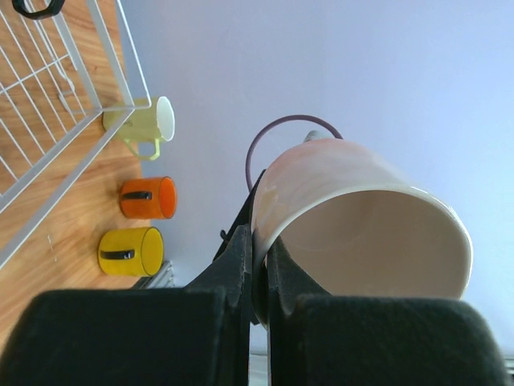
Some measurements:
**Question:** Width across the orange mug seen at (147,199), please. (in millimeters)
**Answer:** 112 mm.

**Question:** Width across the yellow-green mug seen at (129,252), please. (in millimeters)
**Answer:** 83 mm.

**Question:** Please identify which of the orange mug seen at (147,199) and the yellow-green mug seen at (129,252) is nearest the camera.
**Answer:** The yellow-green mug.

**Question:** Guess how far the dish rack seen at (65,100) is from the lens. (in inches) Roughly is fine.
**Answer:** 19 in.

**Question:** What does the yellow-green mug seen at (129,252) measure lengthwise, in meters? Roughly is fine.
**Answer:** 0.12 m.

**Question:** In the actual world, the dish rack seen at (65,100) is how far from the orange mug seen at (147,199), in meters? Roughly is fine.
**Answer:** 0.21 m.

